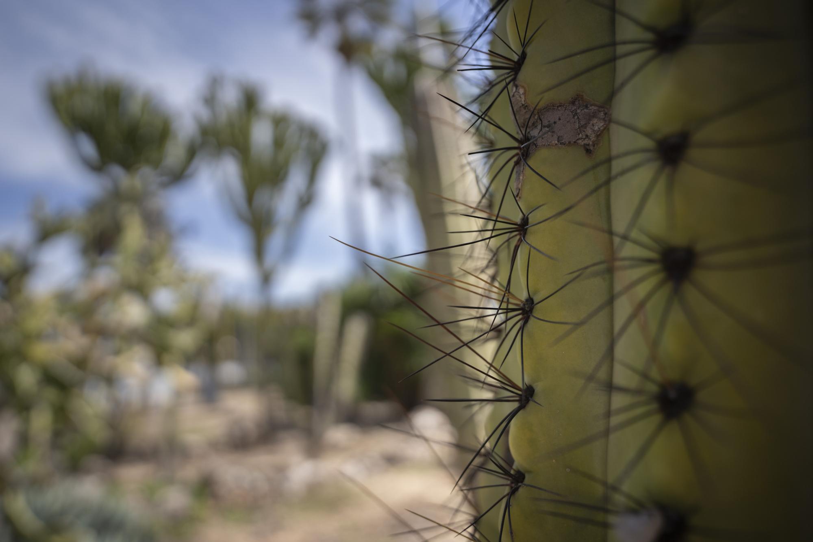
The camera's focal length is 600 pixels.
- distance from the brown scar on cactus at pixel x=557, y=125 to the point at x=796, y=371? Reply in plain English.
- roughly 9.8 centimetres
- Compute the depth of the brown scar on cactus in camera coordinates. Reply in plain English.
- About 19.4 centimetres from the camera.
- I'd like the distance from the camera to the point at x=551, y=68. Reply in plain English.
- 19.6 centimetres from the camera.
